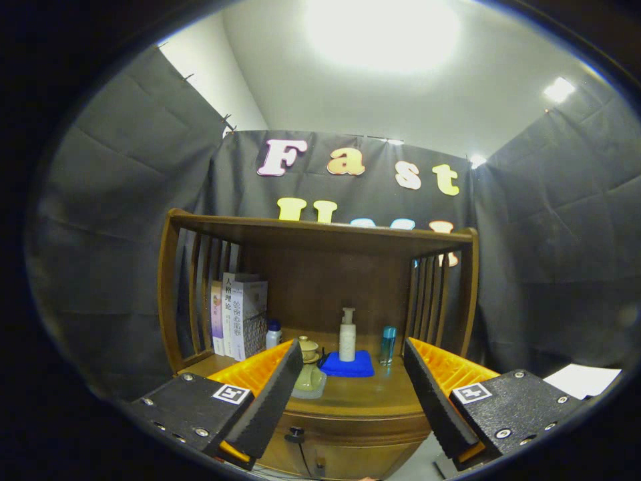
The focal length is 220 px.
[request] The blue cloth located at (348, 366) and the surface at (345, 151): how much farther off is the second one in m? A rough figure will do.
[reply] 0.8
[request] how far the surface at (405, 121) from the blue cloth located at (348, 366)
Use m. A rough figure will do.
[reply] 3.0
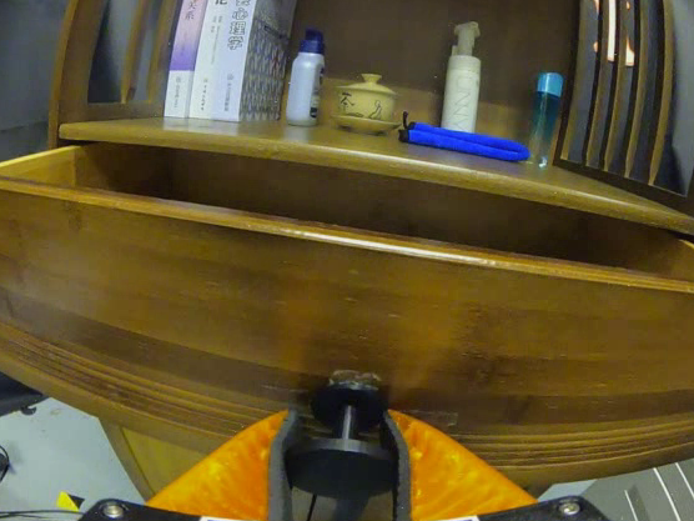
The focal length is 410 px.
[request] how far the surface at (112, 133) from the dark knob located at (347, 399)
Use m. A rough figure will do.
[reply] 0.3
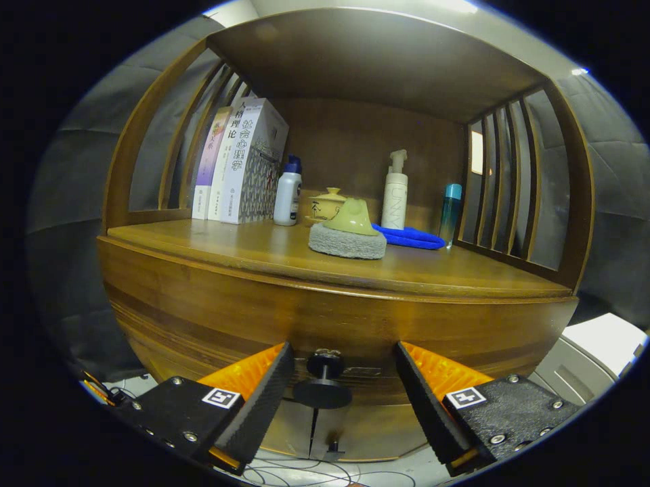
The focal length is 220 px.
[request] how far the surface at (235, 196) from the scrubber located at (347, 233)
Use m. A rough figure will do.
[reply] 0.2
